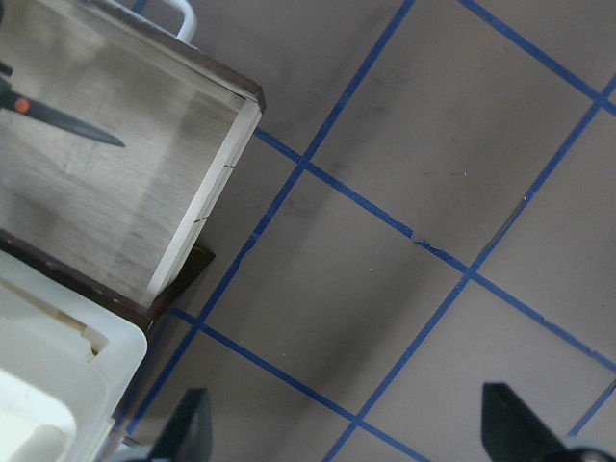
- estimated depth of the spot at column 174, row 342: 56.3 centimeters.
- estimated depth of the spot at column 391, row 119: 50.6 centimeters.
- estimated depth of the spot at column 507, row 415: 12.5 centimeters.
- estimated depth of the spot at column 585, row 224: 52.4 centimeters.
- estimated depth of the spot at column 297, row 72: 49.9 centimeters.
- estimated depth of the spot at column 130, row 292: 41.9 centimeters.
